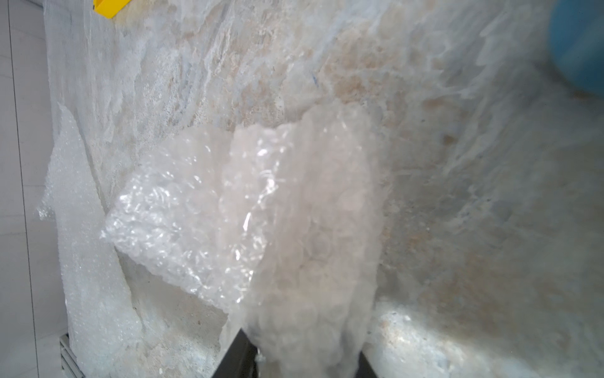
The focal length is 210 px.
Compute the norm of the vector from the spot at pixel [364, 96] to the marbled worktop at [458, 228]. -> Just about 3.0 inches.
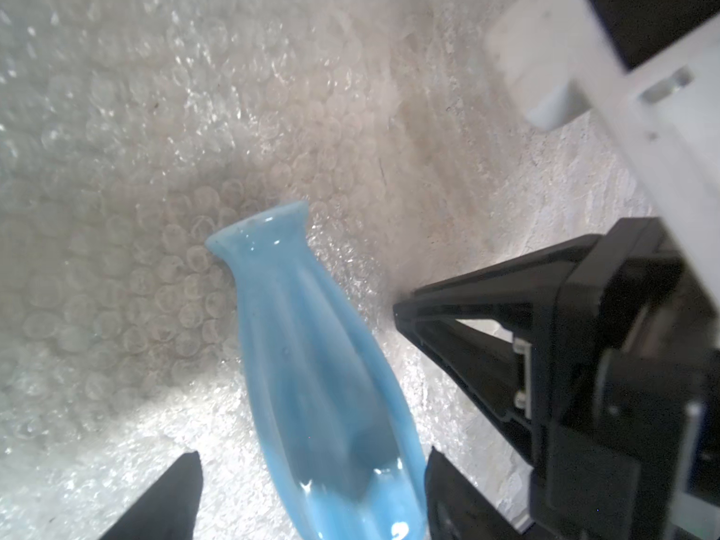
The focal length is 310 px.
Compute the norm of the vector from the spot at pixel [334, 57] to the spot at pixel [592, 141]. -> Just about 7.6 inches.
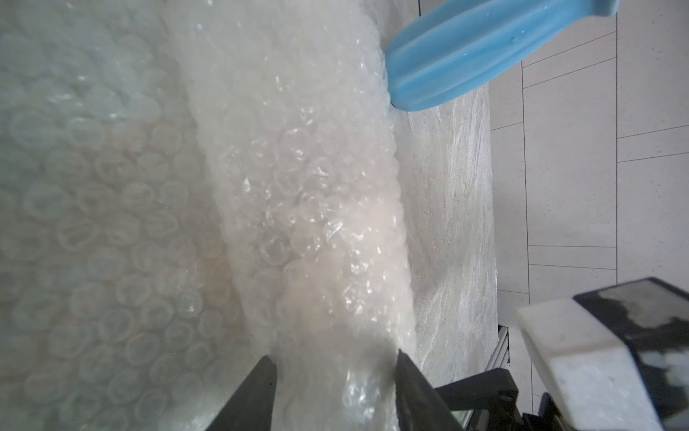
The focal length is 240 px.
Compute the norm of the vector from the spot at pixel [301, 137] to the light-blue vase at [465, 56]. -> Just about 5.5 inches.
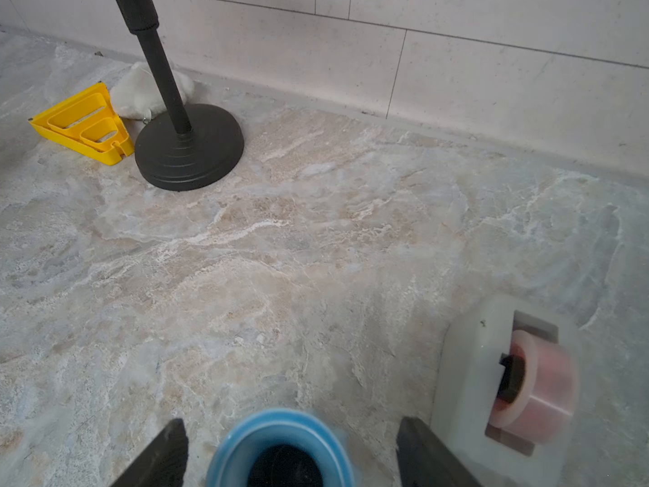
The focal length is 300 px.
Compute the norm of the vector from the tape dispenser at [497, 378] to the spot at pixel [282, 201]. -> Just about 8.3 inches.
